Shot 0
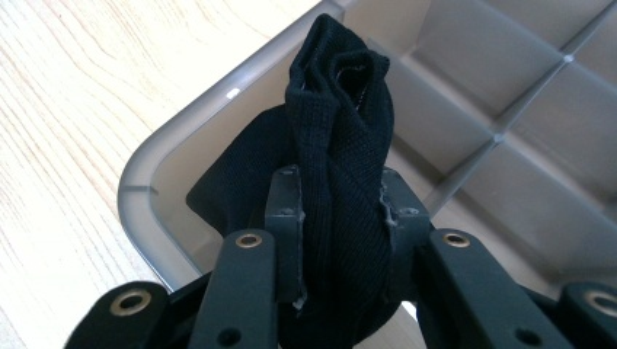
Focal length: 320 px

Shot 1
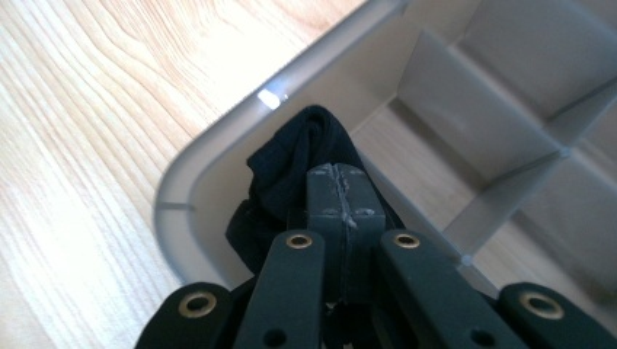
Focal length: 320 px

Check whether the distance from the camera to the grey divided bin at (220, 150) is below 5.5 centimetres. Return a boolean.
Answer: False
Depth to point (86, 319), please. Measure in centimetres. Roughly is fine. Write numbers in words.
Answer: Fifteen centimetres.
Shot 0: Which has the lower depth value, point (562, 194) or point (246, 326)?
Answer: Point (246, 326).
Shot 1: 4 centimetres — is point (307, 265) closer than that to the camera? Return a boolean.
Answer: False
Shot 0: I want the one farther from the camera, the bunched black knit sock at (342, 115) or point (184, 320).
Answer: The bunched black knit sock at (342, 115).
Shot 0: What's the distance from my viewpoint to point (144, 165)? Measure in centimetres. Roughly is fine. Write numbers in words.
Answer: Nine centimetres.
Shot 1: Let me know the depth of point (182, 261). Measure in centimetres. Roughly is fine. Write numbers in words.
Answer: Eight centimetres.
